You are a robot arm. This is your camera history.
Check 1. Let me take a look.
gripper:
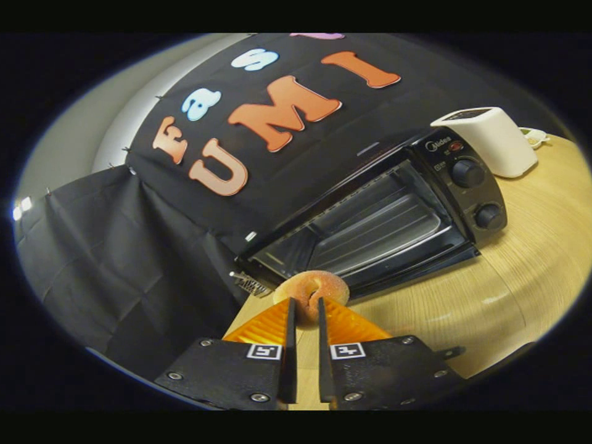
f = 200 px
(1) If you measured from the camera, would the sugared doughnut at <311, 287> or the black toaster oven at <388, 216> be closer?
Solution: The sugared doughnut.
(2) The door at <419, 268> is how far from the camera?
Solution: Approx. 21.4 centimeters.
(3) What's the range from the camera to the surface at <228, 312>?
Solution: Approx. 109.1 centimeters.
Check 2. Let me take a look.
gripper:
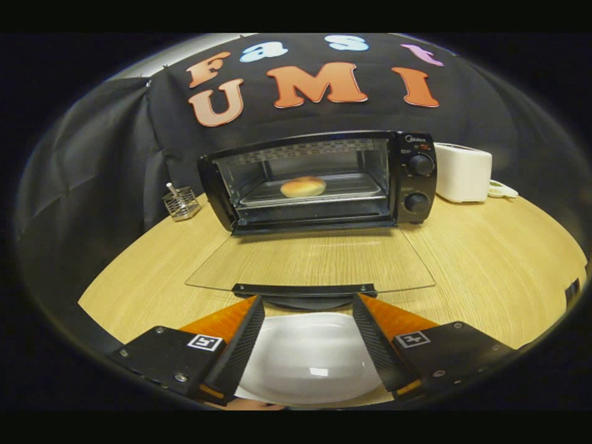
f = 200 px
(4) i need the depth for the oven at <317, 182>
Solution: Approx. 33.0 centimeters.
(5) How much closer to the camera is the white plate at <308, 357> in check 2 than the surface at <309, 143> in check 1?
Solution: 60.6 centimeters.
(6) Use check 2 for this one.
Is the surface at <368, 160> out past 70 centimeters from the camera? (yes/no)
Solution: No.
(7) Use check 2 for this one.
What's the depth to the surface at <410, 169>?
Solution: Approx. 23.0 centimeters.
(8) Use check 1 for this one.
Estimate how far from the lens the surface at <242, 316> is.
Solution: Approx. 59.3 centimeters.
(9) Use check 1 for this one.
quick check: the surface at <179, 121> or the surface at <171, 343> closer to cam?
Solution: The surface at <171, 343>.
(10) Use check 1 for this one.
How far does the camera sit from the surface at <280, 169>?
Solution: Approx. 84.3 centimeters.
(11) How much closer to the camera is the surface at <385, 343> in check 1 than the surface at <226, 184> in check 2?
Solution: 26.5 centimeters.
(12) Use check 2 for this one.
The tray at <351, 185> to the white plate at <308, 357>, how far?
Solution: Approx. 30.9 centimeters.
